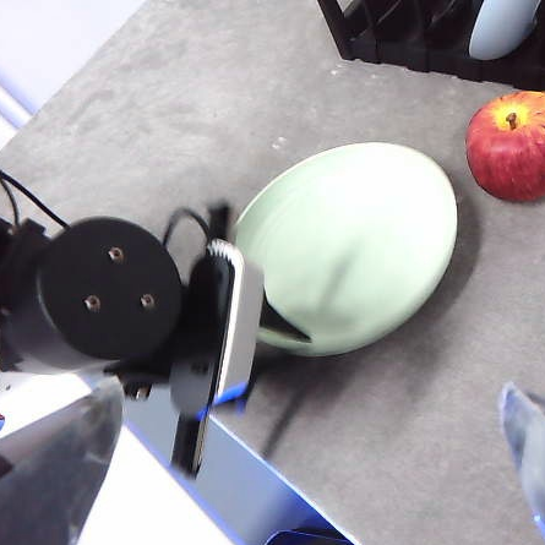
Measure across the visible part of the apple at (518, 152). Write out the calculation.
Real span ≈ 7.7 cm
Endpoints: (518, 91), (518, 202)
Span in pixels = 202 - 91 = 111 px
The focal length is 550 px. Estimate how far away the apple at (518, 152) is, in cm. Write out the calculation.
Depth = focal length · real span / span in pixels = 550 · 7.7 / 111 = 38.2 cm
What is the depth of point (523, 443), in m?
0.122
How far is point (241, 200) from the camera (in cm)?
53.9
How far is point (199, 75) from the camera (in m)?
0.684
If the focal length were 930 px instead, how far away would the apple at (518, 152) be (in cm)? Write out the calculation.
Depth = focal length · real span / span in pixels = 930 · 7.7 / 111 = 64.5 cm
